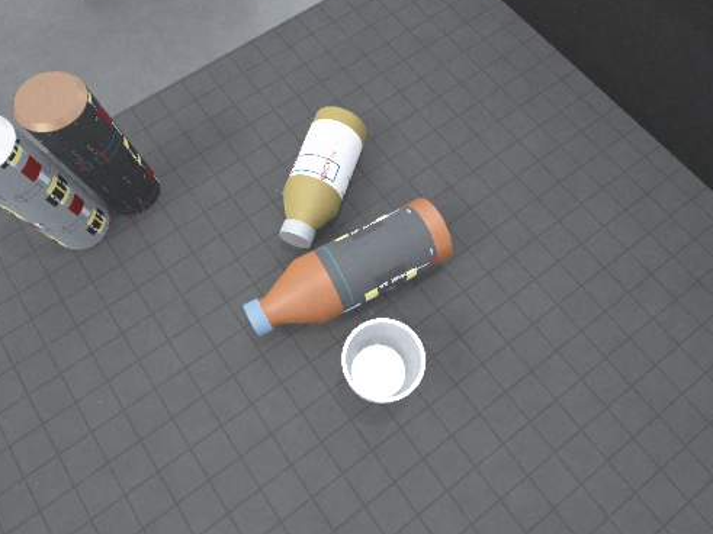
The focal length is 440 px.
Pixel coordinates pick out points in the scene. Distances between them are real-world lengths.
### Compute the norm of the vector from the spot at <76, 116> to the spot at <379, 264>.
0.245 meters

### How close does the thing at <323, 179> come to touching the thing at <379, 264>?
0.010 meters

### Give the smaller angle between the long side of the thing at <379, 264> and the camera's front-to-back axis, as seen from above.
61°

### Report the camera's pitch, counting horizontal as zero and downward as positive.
70°

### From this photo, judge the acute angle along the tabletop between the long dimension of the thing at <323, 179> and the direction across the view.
72°

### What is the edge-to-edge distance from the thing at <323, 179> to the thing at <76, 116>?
0.127 meters

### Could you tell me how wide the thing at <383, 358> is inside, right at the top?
0.055 meters

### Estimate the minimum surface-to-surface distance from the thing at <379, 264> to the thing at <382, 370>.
0.026 meters

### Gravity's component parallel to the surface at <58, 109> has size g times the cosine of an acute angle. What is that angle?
89°

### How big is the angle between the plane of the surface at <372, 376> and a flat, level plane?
0°

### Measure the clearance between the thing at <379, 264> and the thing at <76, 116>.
0.151 meters

